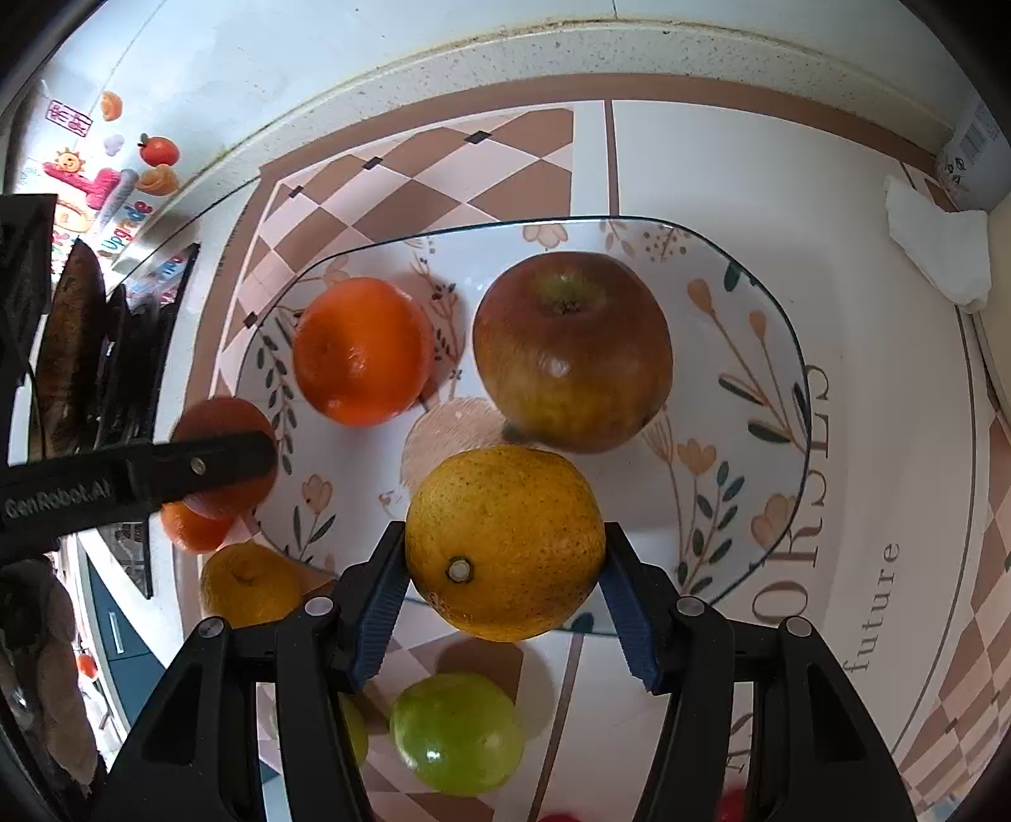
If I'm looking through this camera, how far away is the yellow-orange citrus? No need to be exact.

93 mm

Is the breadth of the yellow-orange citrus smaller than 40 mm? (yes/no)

No

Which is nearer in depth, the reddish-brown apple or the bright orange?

The reddish-brown apple

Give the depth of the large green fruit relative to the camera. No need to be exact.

112 mm

